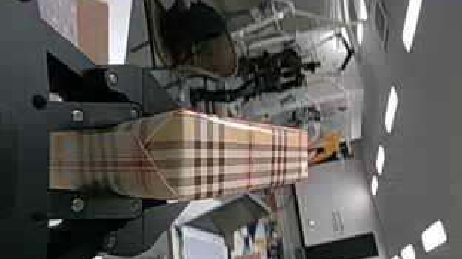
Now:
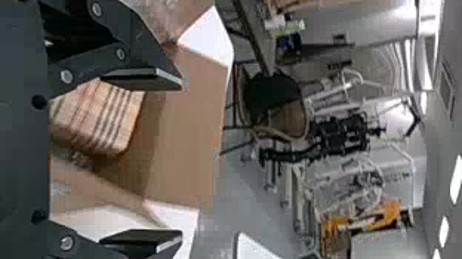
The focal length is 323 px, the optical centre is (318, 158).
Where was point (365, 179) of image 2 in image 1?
[303, 115]
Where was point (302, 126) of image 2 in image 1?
[232, 63]
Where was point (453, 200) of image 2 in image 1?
[388, 129]
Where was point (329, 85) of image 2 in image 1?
[259, 15]
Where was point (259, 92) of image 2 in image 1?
[181, 25]
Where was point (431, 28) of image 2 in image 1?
out of view
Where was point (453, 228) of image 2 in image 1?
[389, 155]
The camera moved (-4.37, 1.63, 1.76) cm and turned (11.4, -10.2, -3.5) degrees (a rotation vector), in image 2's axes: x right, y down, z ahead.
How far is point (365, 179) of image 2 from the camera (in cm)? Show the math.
Match in image 1: (303, 115)
Lens distortion: small
Without the rotation = (303, 115) rotated by (-11.4, 10.2, 3.5) degrees = (362, 181)
Parallax in x = 362 - 365 = -3 px, too small to triangulate
Estimated depth: about 421.3 cm
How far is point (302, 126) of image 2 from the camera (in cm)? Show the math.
Match in image 1: (232, 63)
Lens distortion: small
Without the rotation = (232, 63) rotated by (-11.4, 10.2, 3.5) degrees = (297, 129)
Parallax in x = 297 - 302 = -5 px, too small to triangulate
Estimated depth: about 239.8 cm
